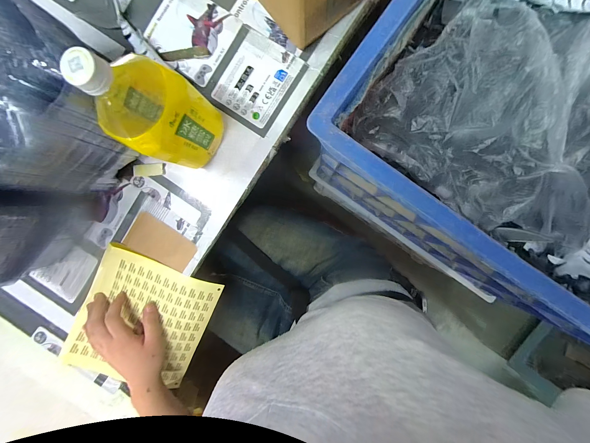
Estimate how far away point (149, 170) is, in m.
0.396
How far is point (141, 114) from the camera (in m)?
0.251
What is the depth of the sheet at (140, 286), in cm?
41.3
